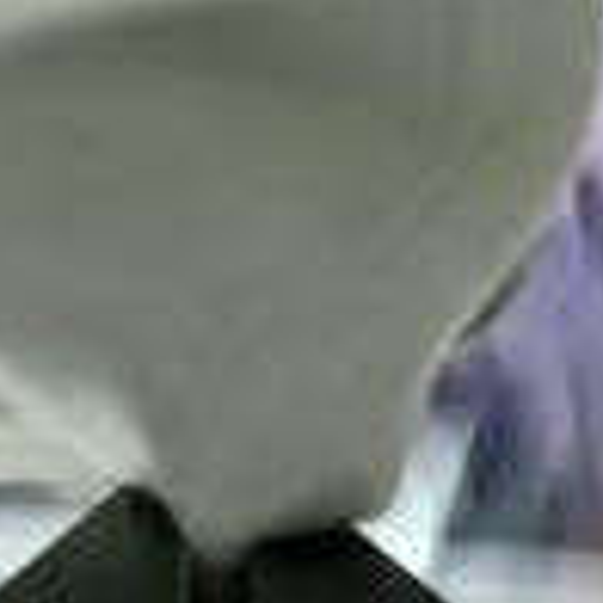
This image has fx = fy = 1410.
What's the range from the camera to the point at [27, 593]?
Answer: 11.9 cm.
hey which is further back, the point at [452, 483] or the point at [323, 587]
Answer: The point at [452, 483].
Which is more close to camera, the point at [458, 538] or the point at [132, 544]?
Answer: The point at [132, 544].
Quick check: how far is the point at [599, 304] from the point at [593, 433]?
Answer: 3.1 cm.
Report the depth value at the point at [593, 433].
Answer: 26.2 cm.
